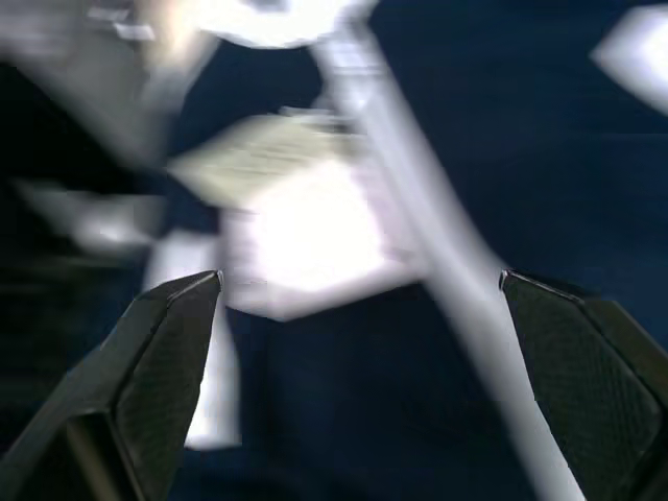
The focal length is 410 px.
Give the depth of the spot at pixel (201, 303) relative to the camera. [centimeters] 8.9
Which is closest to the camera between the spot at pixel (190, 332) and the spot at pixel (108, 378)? spot at pixel (108, 378)
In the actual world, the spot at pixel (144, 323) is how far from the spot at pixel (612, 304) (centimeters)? 8.1
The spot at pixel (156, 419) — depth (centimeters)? 6.4
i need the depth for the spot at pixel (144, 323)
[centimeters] 6.8
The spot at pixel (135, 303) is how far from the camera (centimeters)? 7.5
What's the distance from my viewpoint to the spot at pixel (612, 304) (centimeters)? 7.3
